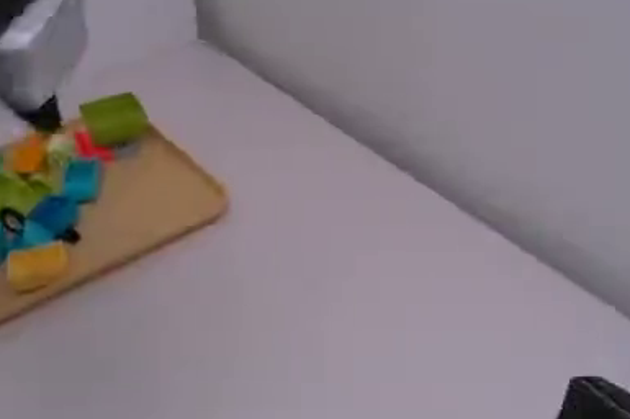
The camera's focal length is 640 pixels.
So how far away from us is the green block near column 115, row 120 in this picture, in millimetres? About 711 millimetres from the camera.
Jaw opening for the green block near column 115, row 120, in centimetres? Something like 7.0 centimetres.
